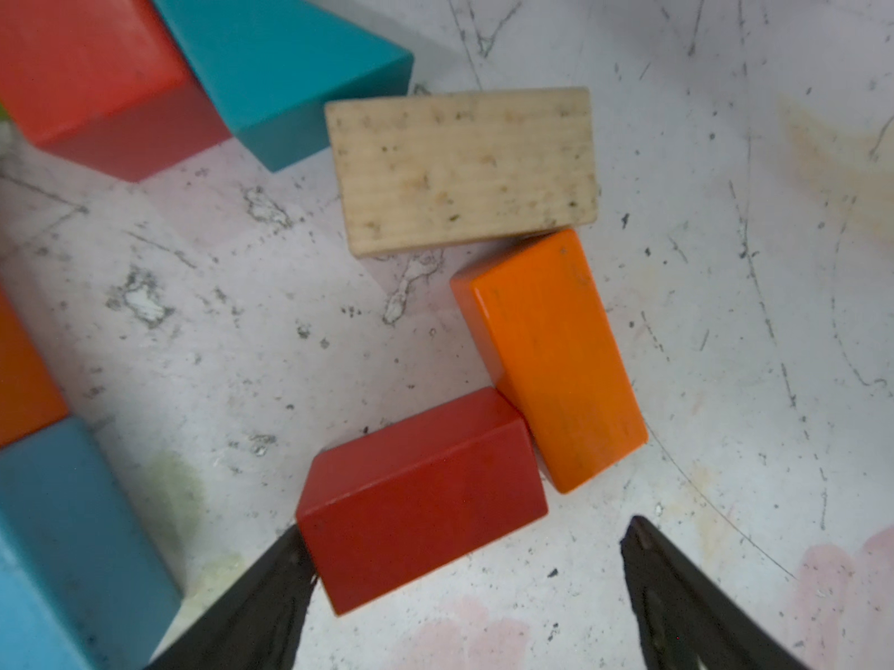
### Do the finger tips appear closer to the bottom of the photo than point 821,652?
no

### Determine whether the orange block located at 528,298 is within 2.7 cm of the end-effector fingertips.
no

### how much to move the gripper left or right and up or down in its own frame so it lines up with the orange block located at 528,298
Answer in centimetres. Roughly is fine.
right 1 cm, up 5 cm

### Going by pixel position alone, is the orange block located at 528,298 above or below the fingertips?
above

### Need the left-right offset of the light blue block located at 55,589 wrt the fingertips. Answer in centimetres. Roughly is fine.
left 9 cm

